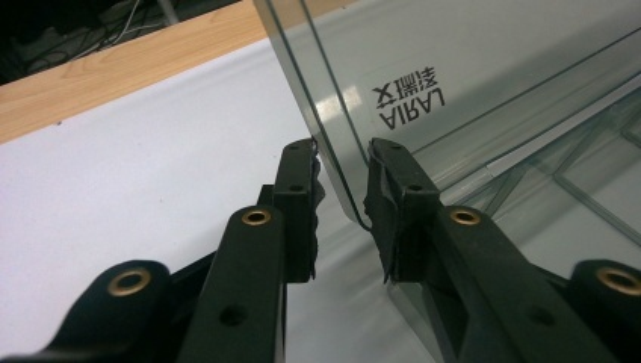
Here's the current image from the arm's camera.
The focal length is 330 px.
What depth would a depth sensor at the camera report for the surface at column 257, row 161 in centimeters? Just the number. 16.6
If I'm looking through this camera, how far away is the surface at column 151, row 29 in centimeters? Just the number. 146.3
Straight-line distance, the surface at column 257, row 161 to the surface at column 148, row 214 in centimeters? Just the number. 5.6
